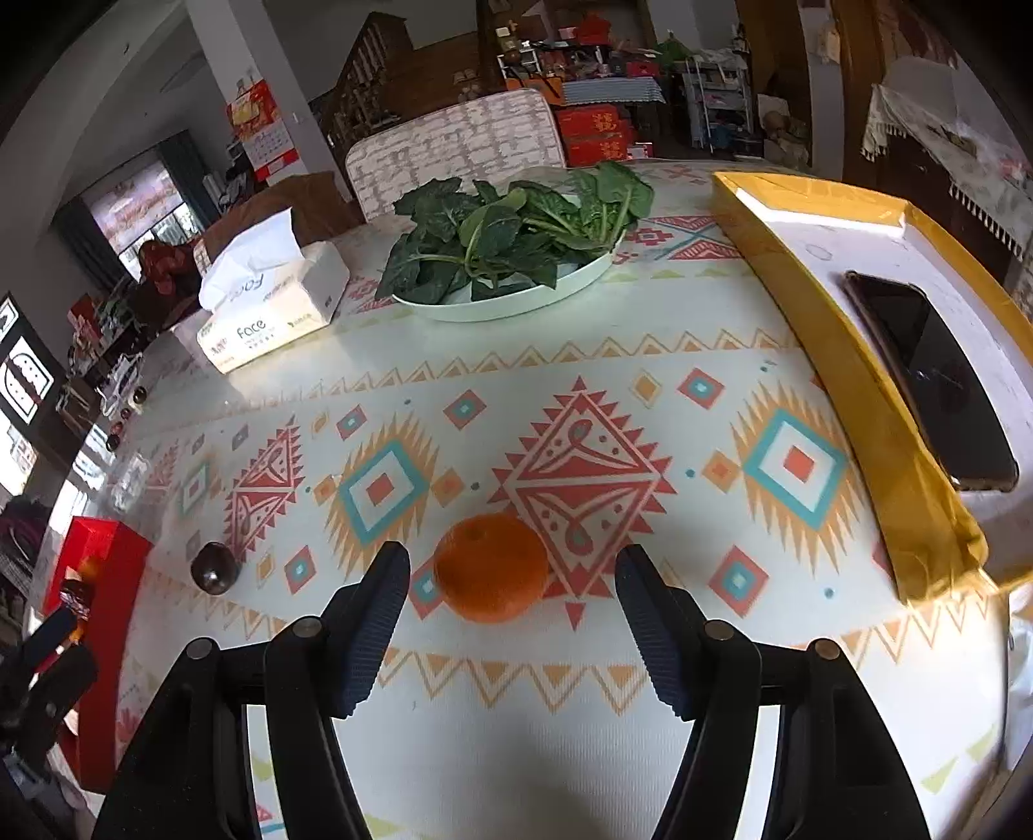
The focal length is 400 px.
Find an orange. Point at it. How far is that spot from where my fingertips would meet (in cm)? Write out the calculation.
Where the fingertips would meet: at (513, 555), depth ≈ 12.9 cm
Orange: at (491, 567), depth ≈ 11.0 cm
Forward = object depth − fingertip depth = 11.0 − 12.9 = -1.9 cm
Right of the fingertips ≈ -0.6 cm
Down from the fingertips ≈ -0.2 cm
Straight-line distance = √(forward² + right² + down²) = √((-1.9)² + (-0.6)² + (-0.2)²) = 2.0 cm
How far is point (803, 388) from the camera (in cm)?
14.6
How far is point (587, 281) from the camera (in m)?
0.221
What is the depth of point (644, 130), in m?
2.120
